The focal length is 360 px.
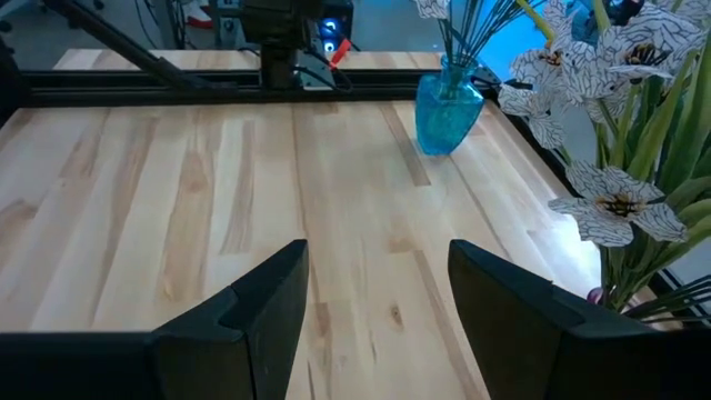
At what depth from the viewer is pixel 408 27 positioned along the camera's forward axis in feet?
9.85

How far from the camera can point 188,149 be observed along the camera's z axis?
46.6 centimetres

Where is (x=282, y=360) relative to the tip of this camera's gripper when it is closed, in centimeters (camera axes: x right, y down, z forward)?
(-2.6, 1.7, -3.2)

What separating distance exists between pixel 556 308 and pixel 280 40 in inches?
20.36

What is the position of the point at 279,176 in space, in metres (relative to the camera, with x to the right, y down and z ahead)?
(-0.091, -0.024, 0.446)

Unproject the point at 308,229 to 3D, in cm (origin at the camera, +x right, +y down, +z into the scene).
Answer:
(-4.9, 3.6, 39.0)

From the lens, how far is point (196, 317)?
0.06 meters

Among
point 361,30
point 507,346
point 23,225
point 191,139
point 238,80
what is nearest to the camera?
point 507,346

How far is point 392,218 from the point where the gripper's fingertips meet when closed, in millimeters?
305

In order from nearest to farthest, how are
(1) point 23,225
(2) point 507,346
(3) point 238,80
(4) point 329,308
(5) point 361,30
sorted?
(2) point 507,346, (4) point 329,308, (1) point 23,225, (3) point 238,80, (5) point 361,30

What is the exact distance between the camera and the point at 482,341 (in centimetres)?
8.7

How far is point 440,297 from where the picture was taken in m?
0.34

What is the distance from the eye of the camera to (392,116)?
56.5cm

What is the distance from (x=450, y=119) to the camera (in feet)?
1.49

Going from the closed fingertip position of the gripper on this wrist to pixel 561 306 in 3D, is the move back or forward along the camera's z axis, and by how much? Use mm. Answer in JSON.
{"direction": "back", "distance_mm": 42}

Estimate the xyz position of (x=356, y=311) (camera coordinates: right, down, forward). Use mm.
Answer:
(2, 105, 327)

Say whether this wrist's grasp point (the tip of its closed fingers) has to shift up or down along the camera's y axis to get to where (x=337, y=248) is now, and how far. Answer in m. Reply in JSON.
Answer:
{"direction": "down", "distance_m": 0.036}

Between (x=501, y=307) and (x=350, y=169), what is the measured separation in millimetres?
394

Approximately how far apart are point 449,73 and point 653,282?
316mm

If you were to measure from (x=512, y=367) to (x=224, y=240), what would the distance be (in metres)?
0.34

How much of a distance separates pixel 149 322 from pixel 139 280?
4.6 centimetres

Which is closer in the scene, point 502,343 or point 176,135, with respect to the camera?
point 502,343

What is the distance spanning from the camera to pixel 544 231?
418 mm

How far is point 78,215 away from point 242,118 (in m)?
0.24

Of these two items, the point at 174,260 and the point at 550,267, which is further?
the point at 550,267

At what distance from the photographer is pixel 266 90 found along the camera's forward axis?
552mm

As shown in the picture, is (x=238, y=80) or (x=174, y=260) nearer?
(x=174, y=260)
